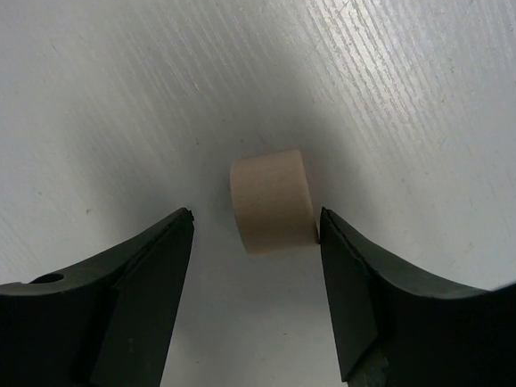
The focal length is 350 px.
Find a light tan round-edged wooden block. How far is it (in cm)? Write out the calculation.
Location: (268, 184)
Edge pixels: (262, 156), (281, 251)
Size in pixels = sqrt((281 - 262)^2 + (251 - 156)^2) = 97 px
Physical size ≈ 3.8 cm
Depth = focal length * physical size / size in pixels = 350 * 3.8 / 97 = 13.7 cm
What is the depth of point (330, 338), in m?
0.171
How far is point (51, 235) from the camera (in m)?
0.165
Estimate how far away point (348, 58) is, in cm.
13.3
